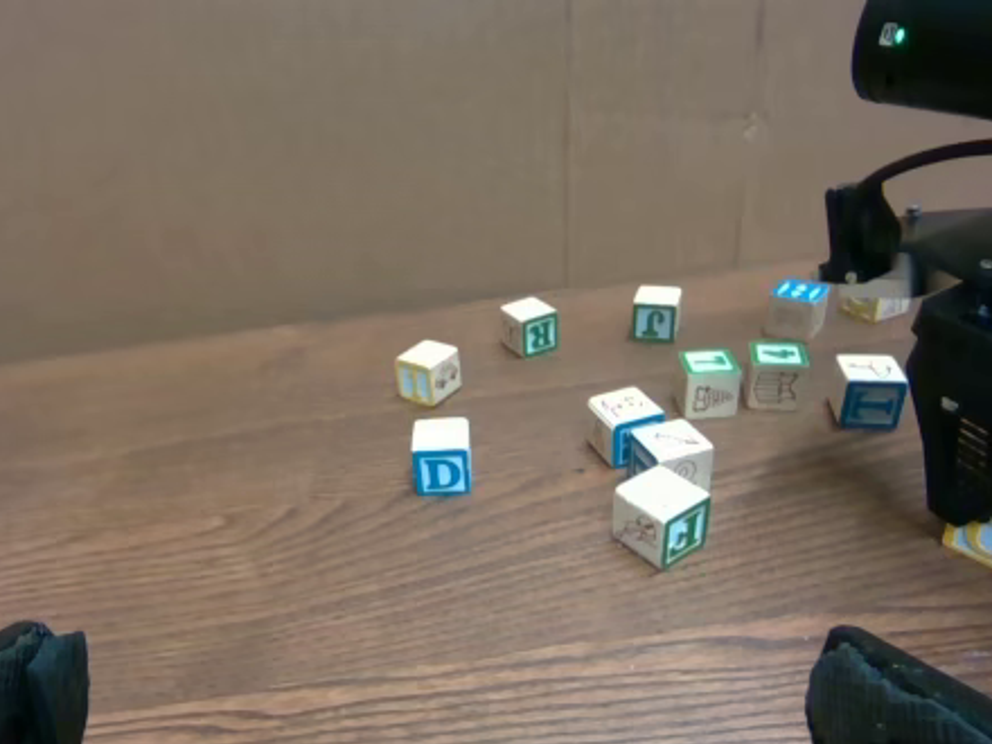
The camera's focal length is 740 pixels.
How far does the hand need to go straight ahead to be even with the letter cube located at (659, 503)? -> 8.1 inches.
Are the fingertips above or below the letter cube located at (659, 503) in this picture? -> Below.
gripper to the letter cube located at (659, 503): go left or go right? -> Right.
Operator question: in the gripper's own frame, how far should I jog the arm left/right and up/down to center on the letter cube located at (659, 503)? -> 4.2 inches right and 4.4 inches down.
